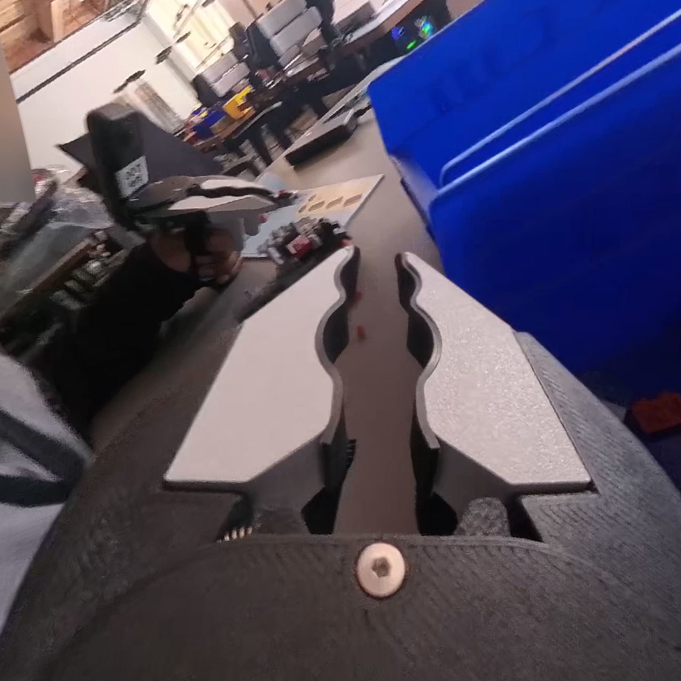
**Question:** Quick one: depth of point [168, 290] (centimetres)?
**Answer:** The depth is 45.9 centimetres.

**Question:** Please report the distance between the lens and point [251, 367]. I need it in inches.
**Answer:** Roughly 3.5 inches from the viewpoint.

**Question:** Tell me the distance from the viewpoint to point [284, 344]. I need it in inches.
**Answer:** Around 3.7 inches.

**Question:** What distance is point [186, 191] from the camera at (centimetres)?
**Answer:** 41.7 centimetres from the camera.

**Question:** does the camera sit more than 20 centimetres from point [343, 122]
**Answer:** yes

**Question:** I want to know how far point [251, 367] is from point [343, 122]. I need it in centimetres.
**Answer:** I get 58.8 centimetres.

